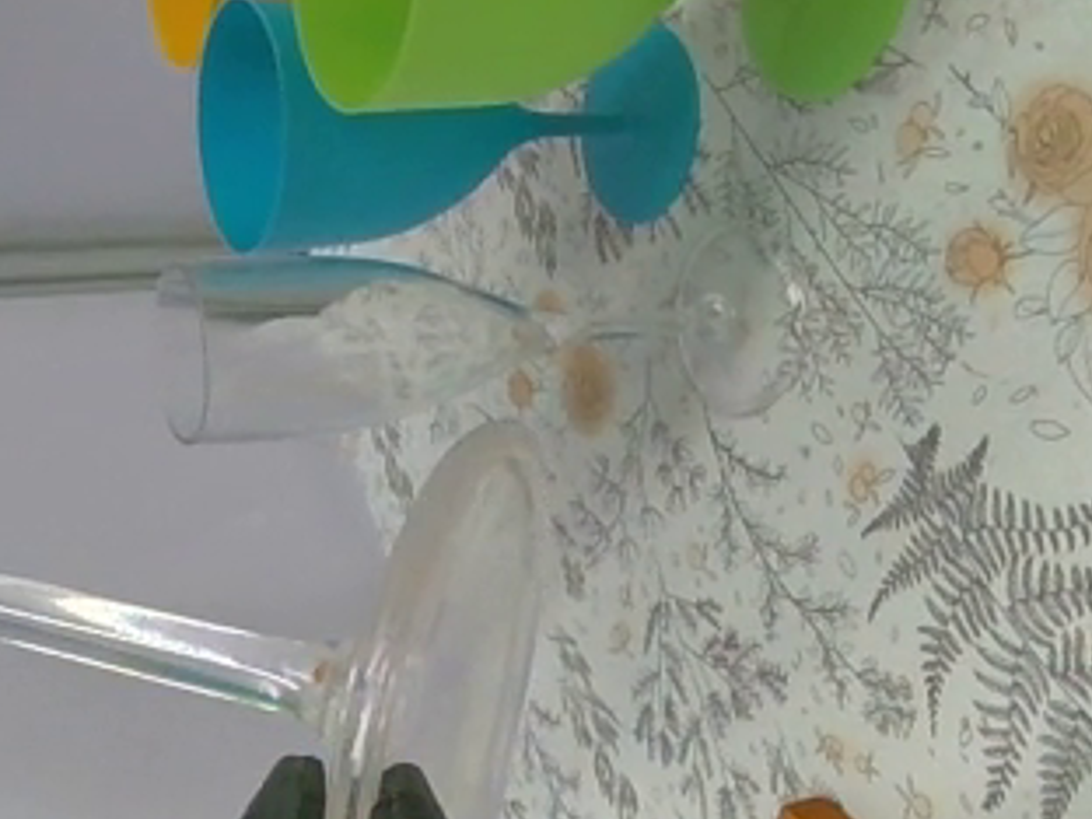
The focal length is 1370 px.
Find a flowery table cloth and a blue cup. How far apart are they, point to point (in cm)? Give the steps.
Flowery table cloth: at (1090, 579), depth ≈ 37.5 cm
Blue cup: at (295, 176), depth ≈ 43.3 cm
Difference in the image plane ≈ 25.9 cm
Depth difference = 43.3 - 37.5 = 5.8 cm
Straight-line distance = √(difference in the image plane² + depth difference²) = √(25.9² + 5.8²) = 26.5 cm
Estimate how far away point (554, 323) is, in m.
0.60
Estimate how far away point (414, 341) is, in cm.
41.8
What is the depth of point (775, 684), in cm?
50.3
